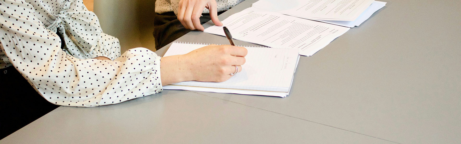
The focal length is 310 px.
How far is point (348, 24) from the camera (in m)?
1.050
